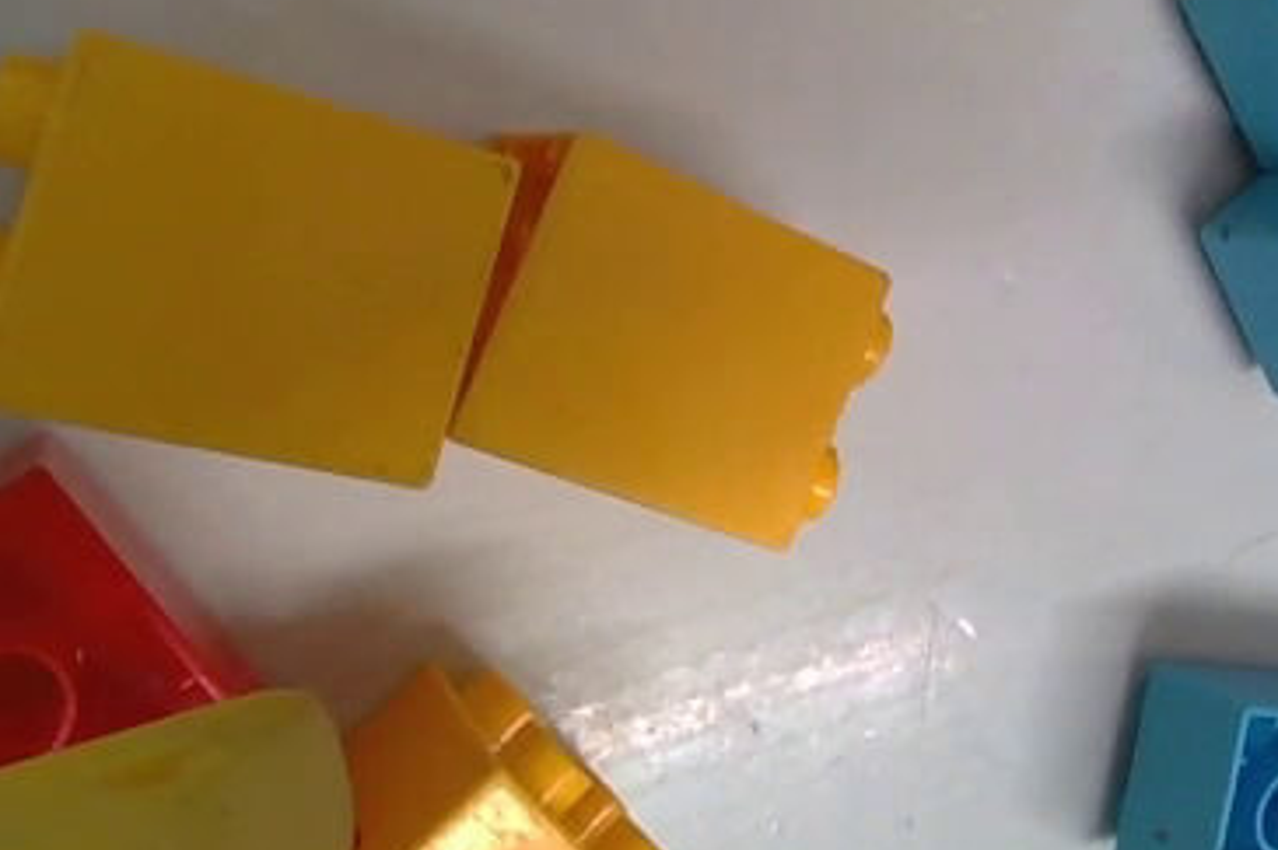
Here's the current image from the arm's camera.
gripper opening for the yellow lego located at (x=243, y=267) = 37 millimeters
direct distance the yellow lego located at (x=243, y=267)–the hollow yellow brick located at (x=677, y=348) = 41 millimeters
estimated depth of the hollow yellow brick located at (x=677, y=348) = 136 millimeters
